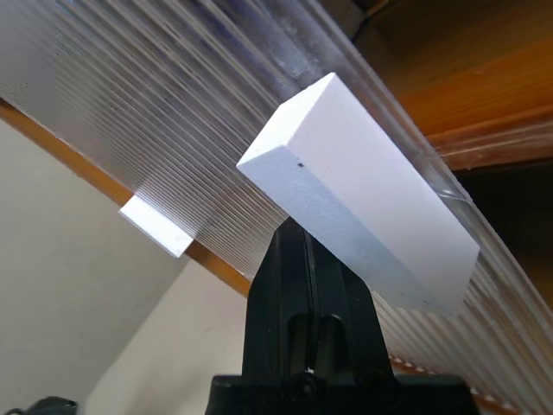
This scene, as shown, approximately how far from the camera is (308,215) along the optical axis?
6.9 centimetres

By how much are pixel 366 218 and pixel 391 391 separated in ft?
0.098

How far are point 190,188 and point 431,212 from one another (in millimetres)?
114

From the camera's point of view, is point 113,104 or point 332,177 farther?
point 113,104

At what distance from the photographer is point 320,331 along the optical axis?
6.7 centimetres

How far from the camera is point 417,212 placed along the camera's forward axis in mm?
70

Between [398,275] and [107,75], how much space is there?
113 mm

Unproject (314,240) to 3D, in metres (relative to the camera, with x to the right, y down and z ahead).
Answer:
(0.010, 0.008, 0.082)

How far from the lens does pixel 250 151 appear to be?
0.228ft

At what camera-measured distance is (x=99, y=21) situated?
100 mm

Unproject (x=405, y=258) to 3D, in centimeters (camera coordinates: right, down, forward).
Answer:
(2.7, 1.0, 6.8)

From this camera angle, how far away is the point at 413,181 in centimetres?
6.9

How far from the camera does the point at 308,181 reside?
6.1 cm

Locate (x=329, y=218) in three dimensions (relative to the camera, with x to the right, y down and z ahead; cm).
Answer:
(1.1, 0.2, 6.6)

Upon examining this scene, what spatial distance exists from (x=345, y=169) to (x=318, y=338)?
0.109ft

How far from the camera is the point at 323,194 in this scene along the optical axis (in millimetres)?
62

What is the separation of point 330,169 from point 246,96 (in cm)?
4.4

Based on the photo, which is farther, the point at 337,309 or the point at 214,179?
the point at 214,179

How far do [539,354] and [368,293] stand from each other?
0.340 ft

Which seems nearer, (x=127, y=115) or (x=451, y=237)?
(x=451, y=237)

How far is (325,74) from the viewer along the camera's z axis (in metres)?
0.076
